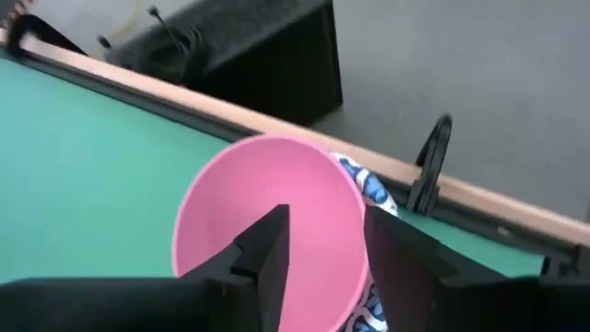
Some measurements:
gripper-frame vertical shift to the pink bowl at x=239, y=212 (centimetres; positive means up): -7.5
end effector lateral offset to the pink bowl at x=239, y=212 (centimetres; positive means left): 6.4
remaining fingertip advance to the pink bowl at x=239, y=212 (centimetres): 13.9
